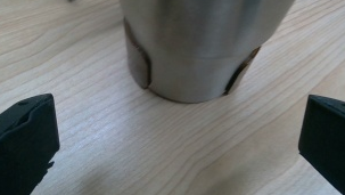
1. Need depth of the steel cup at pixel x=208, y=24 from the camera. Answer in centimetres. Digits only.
7.9
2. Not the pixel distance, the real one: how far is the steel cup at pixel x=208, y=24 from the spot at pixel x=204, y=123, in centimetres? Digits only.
6.5
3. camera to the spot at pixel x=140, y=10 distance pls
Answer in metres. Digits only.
0.087
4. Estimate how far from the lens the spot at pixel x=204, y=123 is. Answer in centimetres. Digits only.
13.3
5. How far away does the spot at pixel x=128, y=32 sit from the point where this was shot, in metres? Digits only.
0.113
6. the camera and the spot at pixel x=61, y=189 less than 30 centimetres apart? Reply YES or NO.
YES
